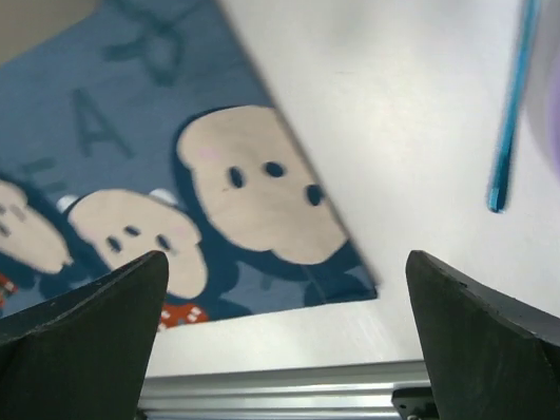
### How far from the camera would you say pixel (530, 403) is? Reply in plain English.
In this image, the depth of pixel (530, 403) is roughly 7.2 centimeters.

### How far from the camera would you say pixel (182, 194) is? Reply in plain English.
In this image, the depth of pixel (182, 194) is roughly 33.2 centimeters.

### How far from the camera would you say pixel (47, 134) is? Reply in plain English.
In this image, the depth of pixel (47, 134) is roughly 33.9 centimeters.

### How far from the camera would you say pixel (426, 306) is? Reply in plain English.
In this image, the depth of pixel (426, 306) is roughly 12.7 centimeters.

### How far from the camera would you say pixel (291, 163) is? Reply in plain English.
In this image, the depth of pixel (291, 163) is roughly 28.1 centimeters.

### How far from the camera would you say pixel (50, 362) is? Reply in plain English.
In this image, the depth of pixel (50, 362) is roughly 7.9 centimeters.

